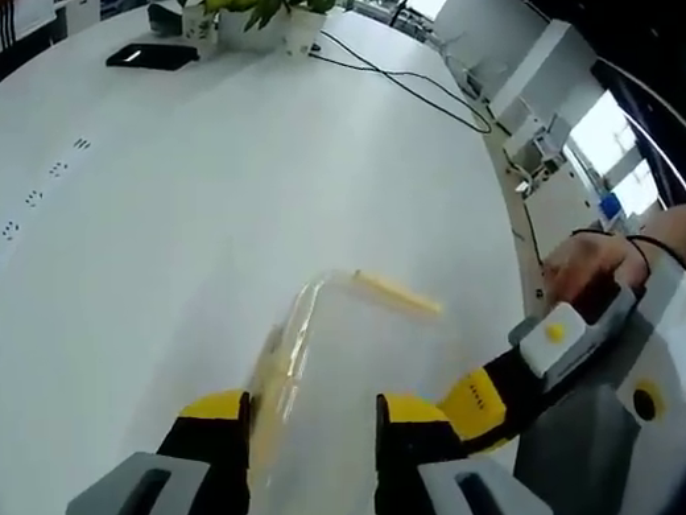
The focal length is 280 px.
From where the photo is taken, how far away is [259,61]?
386mm

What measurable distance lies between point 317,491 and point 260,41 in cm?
62.1

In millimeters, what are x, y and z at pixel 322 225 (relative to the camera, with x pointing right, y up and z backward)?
(-19, 30, -258)

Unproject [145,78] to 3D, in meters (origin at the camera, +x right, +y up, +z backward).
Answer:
(-0.282, 0.273, -0.272)

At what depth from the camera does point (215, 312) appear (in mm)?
183

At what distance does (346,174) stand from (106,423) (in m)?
0.325

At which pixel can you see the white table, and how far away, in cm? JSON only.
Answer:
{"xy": [136, 230], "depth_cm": 18.2}

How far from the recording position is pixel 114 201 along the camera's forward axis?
18.2 centimetres

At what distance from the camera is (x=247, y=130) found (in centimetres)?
28.4

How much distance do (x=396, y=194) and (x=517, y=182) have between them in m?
3.581

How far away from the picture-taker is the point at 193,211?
211 millimetres

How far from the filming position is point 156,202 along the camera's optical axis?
0.200 m

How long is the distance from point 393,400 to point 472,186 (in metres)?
0.427

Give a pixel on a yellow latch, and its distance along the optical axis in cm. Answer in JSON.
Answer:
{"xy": [399, 293], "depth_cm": 25.5}

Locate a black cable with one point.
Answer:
(405,85)

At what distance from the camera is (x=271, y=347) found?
187 millimetres

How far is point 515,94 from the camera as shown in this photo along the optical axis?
3586mm

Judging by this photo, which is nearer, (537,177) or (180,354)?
(180,354)

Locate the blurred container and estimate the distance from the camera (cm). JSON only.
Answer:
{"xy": [319, 336], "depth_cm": 20.7}

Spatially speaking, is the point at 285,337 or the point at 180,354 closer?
the point at 180,354

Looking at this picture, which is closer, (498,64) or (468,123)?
(468,123)
